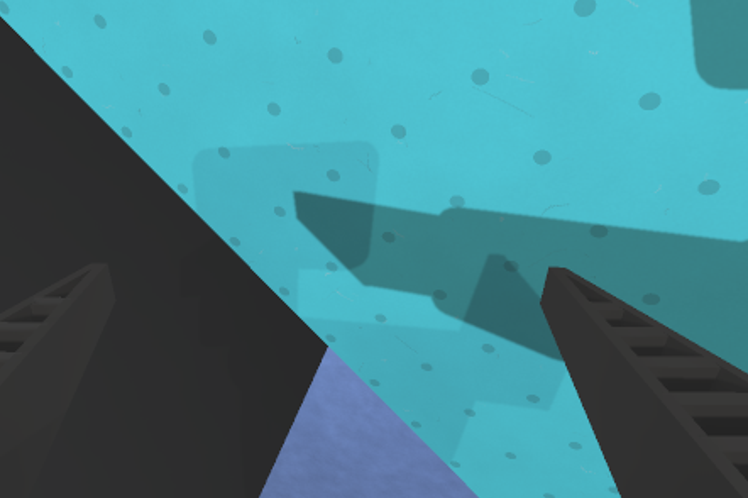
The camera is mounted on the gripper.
how much do i slide the jaws over and up or down so they're lined up on the surface at [539, 156]
51 millimeters right / 18 millimeters up
In the wrist camera's image, what's the vertical gap between the surface at [555, 192] and the gripper's pointing direction?
9 millimeters up
Looking down the gripper's axis, how far ahead of the tips is the surface at [312, 33]?
approximately 43 millimeters
Tell me whether the surface at [555, 192] is left or right of the end effector.
right
how much further does the gripper need to advance to be level with the surface at [555, 192]
approximately 25 millimeters
Tell me how to nudge the arm so it's aiming right at the surface at [312, 33].
4 millimeters left / 44 millimeters up
What forward distance along the gripper's pointing direction separates the fingertips from the surface at [539, 156]?
approximately 26 millimeters
